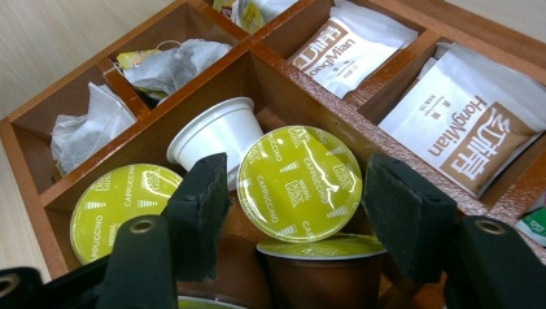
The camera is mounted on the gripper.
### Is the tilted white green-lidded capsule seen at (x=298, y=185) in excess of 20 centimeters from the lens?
nope

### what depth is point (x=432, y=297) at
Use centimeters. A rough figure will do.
7

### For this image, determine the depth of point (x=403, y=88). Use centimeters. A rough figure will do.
13

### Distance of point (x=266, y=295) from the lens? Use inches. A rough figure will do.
4

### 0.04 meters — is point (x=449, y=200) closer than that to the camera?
nope

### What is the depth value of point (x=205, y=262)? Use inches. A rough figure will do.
3

